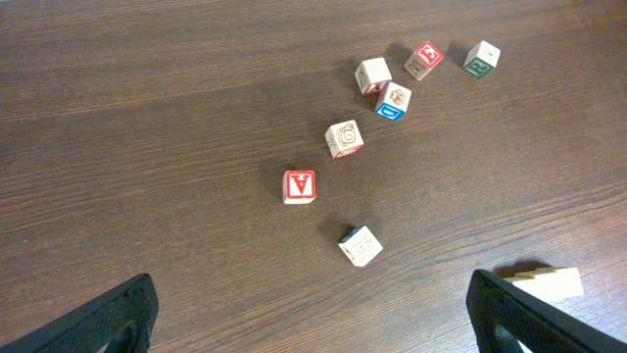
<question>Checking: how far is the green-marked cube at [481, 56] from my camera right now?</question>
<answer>approx. 0.421 m</answer>
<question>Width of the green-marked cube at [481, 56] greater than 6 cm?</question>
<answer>no</answer>
